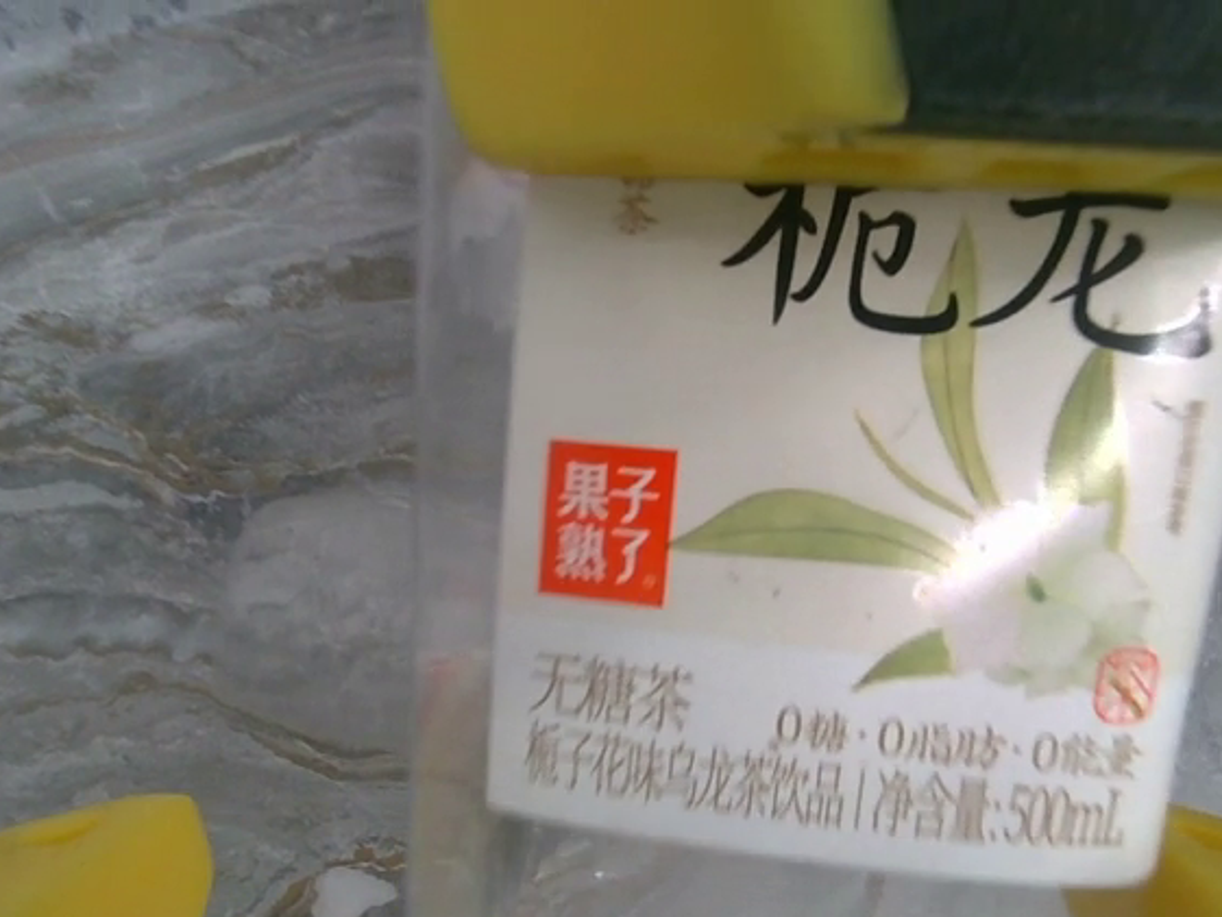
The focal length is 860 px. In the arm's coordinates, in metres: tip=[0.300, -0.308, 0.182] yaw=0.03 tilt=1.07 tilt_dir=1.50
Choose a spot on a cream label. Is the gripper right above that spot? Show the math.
Cream label: pixel (870, 722)
Where the gripper would land: (630, 845)
Error right in the image ≈ 0.014 m
Error up in the image ≈ 0.002 m
Image right, in the arm's axes = (cos(yaw), sin(yaw)) = (cos(0.03), sin(0.03)) = (1.000, 0.030)
Image up, in the arm's axes = (-sin(yaw), cos(yaw)) = (-0.030, 1.000)
Move = error right * image right + error up * image up = 0.014 * (1.000, 0.030) + 0.002 * (-0.030, 1.000) = (0.014, 0.002) m
Goal = tip + move = (0.300, -0.308) + (0.014, 0.002) = (0.314, -0.306) m
Length of the move = sqrt(0.014^2 + 0.002^2) = 0.014 m
Lined up (within 0.02 m)? 0.014 < 0.02, so yes
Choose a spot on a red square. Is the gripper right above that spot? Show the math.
Red square: pixel (608, 521)
Where the gripper would land: (630, 845)
Error right in the image ≈ -0.008 m
Error up in the image ≈ 0.015 m
Image right, in the arm's axes = (cos(yaw), sin(yaw)) = (cos(0.03), sin(0.03)) = (1.000, 0.030)
Image up, in the arm's axes = (-sin(yaw), cos(yaw)) = (-0.030, 1.000)
Move = error right * image right + error up * image up = -0.008 * (1.000, 0.030) + 0.015 * (-0.030, 1.000) = (-0.008, 0.015) m
Goal = tip + move = (0.300, -0.308) + (-0.008, 0.015) = (0.292, -0.293) m
Length of the move = sqrt((-0.008)^2 + 0.015^2) = 0.017 m
Lined up (within 0.02 m)? 0.017 < 0.02, so yes
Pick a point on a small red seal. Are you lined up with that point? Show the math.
Small red seal: pixel (1129, 689)
Where the gripper would land: (630, 845)
Error right in the image ≈ 0.034 m
Error up in the image ≈ 0.003 m
Image right, in the arm's axes = (cos(yaw), sin(yaw)) = (cos(0.03), sin(0.03)) = (1.000, 0.030)
Image up, in the arm's axes = (-sin(yaw), cos(yaw)) = (-0.030, 1.000)
Move = error right * image right + error up * image up = 0.034 * (1.000, 0.030) + 0.003 * (-0.030, 1.000) = (0.034, 0.004) m
Goal = tip + move = (0.300, -0.308) + (0.034, 0.004) = (0.334, -0.304) m
Length of the move = sqrt(0.034^2 + 0.004^2) = 0.034 m
Lined up (within 0.02 m)? 0.034 >= 0.02, so no
